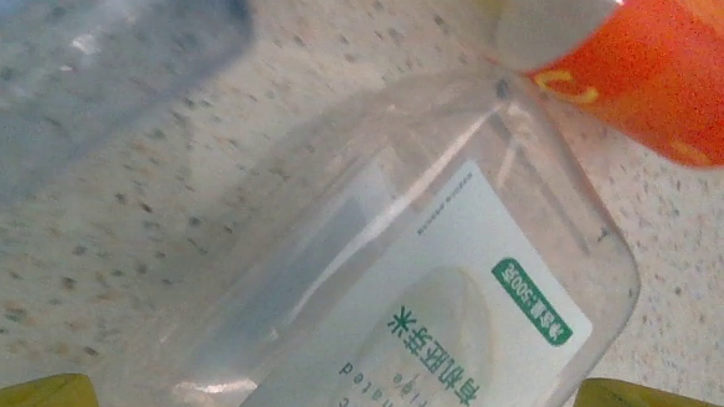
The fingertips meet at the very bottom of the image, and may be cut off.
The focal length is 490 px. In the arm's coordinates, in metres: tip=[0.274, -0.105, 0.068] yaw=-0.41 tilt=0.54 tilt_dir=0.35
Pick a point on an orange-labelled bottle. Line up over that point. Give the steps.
Orange-labelled bottle: pixel (650, 51)
Spot straight below the gripper: (319, 386)
Gap right in the image: about 0.088 m
Gap up in the image: about 0.074 m
Image right, in the arm's axes = (cos(yaw), sin(yaw)) = (cos(-0.41), sin(-0.41)) = (0.917, -0.399)
Image up, in the arm's axes = (-sin(yaw), cos(yaw)) = (0.399, 0.917)
Move = gap right * image right + gap up * image up = 0.088 * (0.917, -0.399) + 0.074 * (0.399, 0.917) = (0.110, 0.033) m
New position = tip + move = (0.274, -0.105) + (0.110, 0.033) = (0.384, -0.072) m
Distance to move = sqrt(0.110^2 + 0.033^2) = 0.115 m
Lined up to begin with (within 0.02 m)? 0.115 >= 0.02, so no
